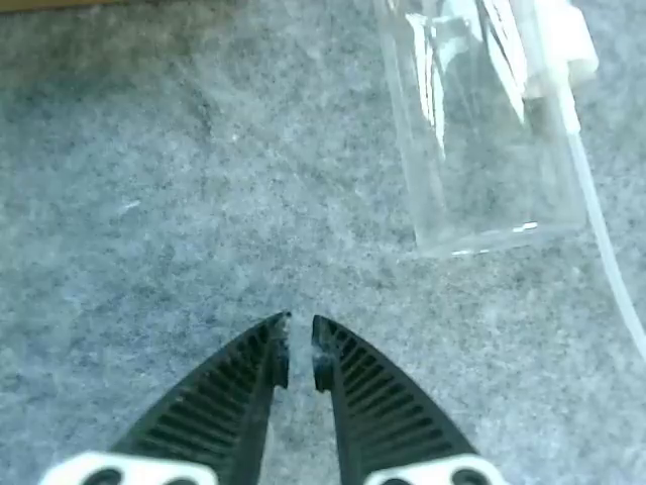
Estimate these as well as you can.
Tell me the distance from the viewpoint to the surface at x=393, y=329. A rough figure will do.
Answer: 14 cm.
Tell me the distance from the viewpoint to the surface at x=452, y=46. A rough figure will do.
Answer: 15 cm.
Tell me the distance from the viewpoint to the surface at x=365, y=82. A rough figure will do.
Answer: 15 cm.
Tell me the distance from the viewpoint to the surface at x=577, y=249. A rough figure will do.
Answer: 14 cm.
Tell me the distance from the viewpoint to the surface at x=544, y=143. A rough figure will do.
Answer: 15 cm.
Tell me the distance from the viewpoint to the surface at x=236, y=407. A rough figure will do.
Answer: 9 cm.
